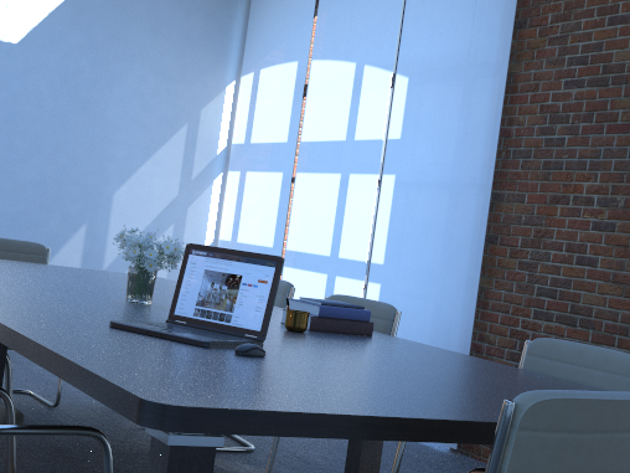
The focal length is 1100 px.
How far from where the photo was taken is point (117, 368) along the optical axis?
244 cm

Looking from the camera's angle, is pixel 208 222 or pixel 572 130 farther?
pixel 208 222

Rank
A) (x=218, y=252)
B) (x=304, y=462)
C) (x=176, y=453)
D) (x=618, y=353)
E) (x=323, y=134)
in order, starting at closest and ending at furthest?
(x=176, y=453) < (x=218, y=252) < (x=618, y=353) < (x=304, y=462) < (x=323, y=134)

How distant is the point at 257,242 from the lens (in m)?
9.23

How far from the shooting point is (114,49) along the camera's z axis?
9.41 meters

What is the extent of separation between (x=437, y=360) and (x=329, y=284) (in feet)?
14.6

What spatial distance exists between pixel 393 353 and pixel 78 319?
3.53 ft

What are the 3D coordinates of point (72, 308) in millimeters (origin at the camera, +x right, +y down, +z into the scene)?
(-837, 248, 3771)

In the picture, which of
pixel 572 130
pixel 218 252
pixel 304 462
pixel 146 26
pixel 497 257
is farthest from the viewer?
pixel 146 26

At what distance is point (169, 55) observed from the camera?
9.66 m

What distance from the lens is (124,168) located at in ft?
31.2

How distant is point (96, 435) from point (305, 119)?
6.32 metres

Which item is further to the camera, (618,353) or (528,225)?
(528,225)

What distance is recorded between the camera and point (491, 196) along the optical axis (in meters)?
6.76

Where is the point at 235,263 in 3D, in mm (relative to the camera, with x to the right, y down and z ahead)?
(-252, 86, 3451)

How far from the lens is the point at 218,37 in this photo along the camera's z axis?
9.89 metres

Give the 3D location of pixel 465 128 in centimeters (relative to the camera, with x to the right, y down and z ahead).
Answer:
(95, -68, 694)

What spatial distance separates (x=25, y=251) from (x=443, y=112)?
2.80 metres

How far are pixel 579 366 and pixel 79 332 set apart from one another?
177 centimetres

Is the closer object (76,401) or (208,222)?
(76,401)

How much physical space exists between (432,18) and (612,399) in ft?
18.0

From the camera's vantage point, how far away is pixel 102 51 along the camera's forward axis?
9.36 metres

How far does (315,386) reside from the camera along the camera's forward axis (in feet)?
8.51
